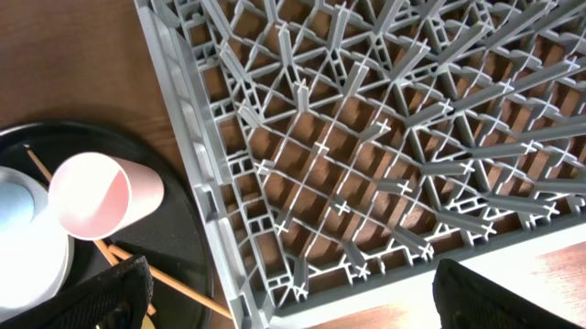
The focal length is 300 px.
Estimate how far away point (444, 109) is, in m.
0.25
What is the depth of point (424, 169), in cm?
30.9
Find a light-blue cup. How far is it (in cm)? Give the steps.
Pixel: (16, 202)
Opposite edges: (17, 184), (17, 229)
Apparent size = 229 - 184 = 45 px
True size: about 5.3 cm
Depth = focal length * true size / apparent size = 300 * 5.3 / 45 = 35.3 cm
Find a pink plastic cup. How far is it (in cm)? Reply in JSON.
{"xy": [106, 191], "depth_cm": 31.6}
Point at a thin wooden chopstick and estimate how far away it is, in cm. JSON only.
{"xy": [161, 277], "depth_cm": 32.7}
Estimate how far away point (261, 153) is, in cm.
34.2
